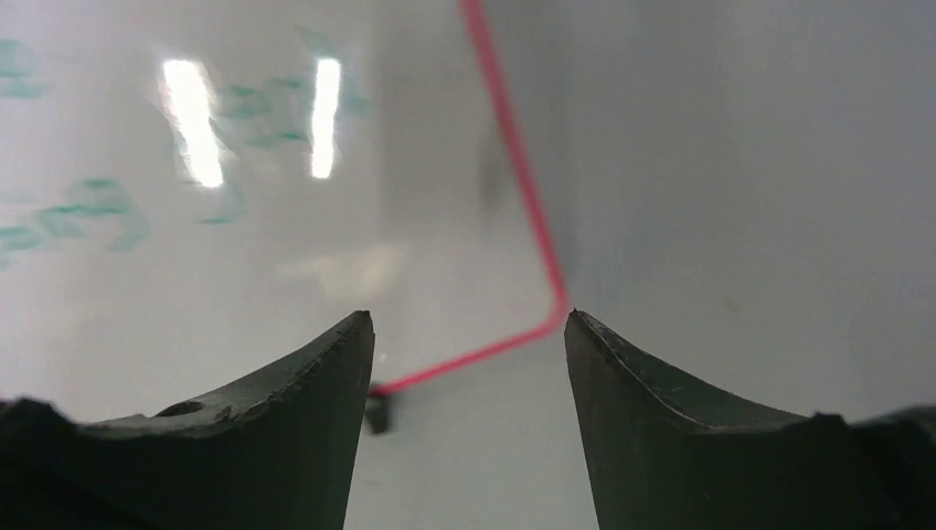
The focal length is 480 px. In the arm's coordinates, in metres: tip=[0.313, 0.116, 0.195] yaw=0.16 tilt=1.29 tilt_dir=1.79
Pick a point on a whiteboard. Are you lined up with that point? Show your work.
Whiteboard: at (193, 253)
Going straight down, the gripper lands at: (523, 397)
Offset right in the image ≈ -0.164 m
Offset up in the image ≈ 0.063 m
Image right, in the arm's axes = (cos(yaw), sin(yaw)) = (cos(0.16), sin(0.16)) = (0.987, 0.159)
Image up, in the arm's axes = (-sin(yaw), cos(yaw)) = (-0.159, 0.987)
Move = offset right × image right + offset up × image up = -0.164 × (0.987, 0.159) + 0.063 × (-0.159, 0.987) = (-0.172, 0.036) m
Target = tip + move = (0.313, 0.116) + (-0.172, 0.036) = (0.141, 0.152) m
Length of the move = √((-0.172)² + 0.036²) = 0.176 m
Lined up (within 0.02 m)? 0.176 ≥ 0.02, so no
